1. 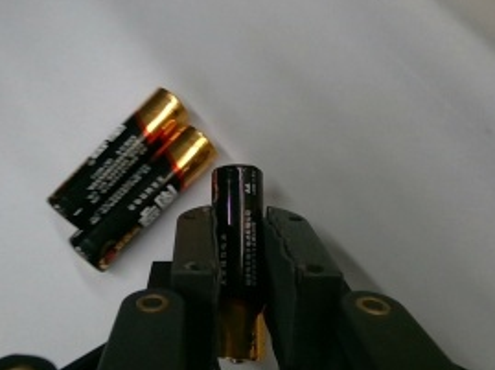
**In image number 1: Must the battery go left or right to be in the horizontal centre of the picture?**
right

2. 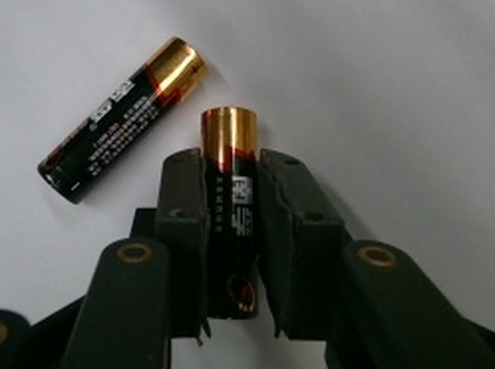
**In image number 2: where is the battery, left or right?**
left

